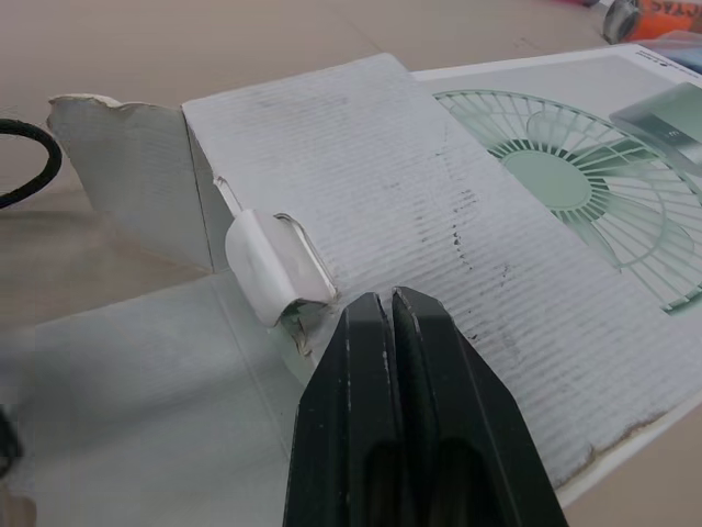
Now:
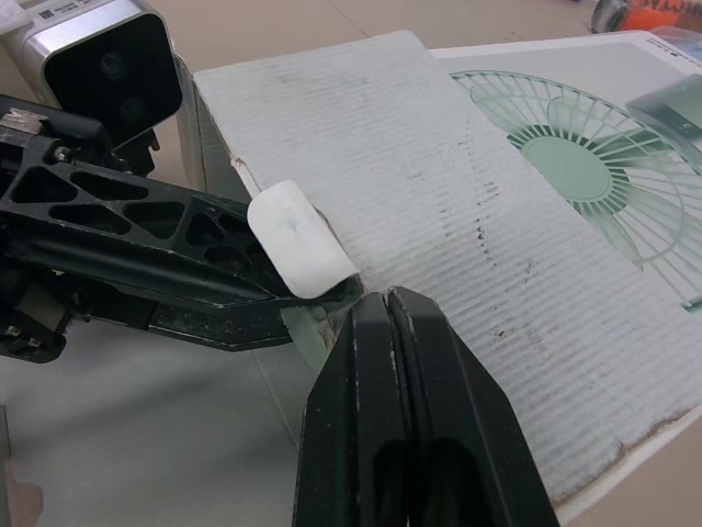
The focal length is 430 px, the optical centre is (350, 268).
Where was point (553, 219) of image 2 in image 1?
[529, 225]
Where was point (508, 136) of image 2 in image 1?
[487, 150]
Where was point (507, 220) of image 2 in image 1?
[482, 227]
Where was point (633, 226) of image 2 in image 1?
[612, 231]
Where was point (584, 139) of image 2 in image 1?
[563, 152]
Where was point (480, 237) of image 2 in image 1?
[457, 243]
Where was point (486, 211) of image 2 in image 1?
[462, 217]
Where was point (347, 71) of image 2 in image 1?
[330, 93]
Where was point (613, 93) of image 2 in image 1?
[597, 106]
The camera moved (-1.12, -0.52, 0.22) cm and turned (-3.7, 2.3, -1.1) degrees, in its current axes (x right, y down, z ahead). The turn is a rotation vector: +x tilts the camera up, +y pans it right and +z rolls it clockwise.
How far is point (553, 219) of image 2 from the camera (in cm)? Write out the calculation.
Match in image 1: (529, 225)
Lens distortion: small
With the camera's turn undone = (529, 225) rotated by (3.7, -2.3, 1.1) degrees = (511, 201)
Parallax in x = 511 - 553 = -42 px
Pixels from centre = 511 - 350 = 161 px
Depth = (focal length * move right - pixels from centre * move ahead) / parallax = (430 * (-1.12) - 161 * 0.22) / (-42) = (-481.6 - 35.42) / (-42) = -517.02 / (-42) = 12.3 cm
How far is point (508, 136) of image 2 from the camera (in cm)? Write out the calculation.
Match in image 1: (487, 150)
Lens distortion: small
With the camera's turn undone = (487, 150) rotated by (3.7, -2.3, 1.1) degrees = (473, 124)
Parallax in x = 473 - 508 = -35 px
Pixels from centre = 473 - 350 = 123 px
Depth = (focal length * move right - pixels from centre * move ahead) / parallax = (430 * (-1.12) - 123 * 0.22) / (-35) = (-481.6 - 27.06) / (-35) = -508.66 / (-35) = 14.5 cm
